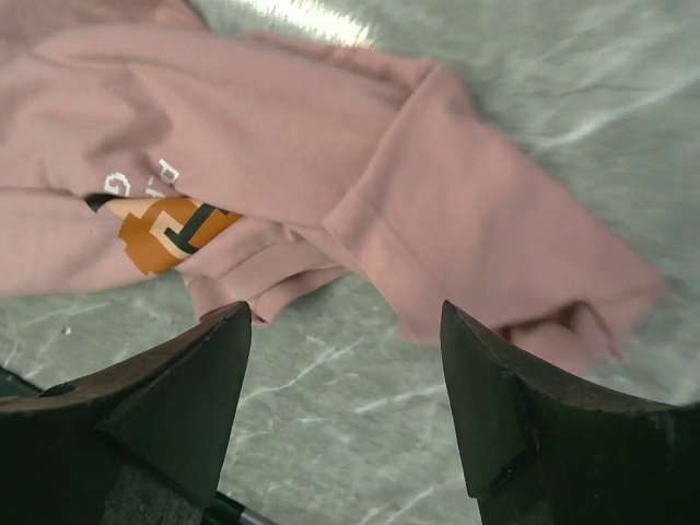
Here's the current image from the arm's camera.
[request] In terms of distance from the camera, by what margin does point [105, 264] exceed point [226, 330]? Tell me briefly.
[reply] My estimate is 14.8 cm.
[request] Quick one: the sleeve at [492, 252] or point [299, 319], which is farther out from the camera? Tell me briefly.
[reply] The more distant is point [299, 319].
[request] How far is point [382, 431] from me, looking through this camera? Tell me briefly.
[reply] Looks like 29.8 cm.
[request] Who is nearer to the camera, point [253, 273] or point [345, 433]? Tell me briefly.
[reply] The closer one is point [253, 273].
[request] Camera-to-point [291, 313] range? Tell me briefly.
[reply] I'd estimate 28.8 cm.
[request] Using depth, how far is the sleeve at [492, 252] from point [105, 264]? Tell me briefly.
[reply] They're about 23.4 cm apart.
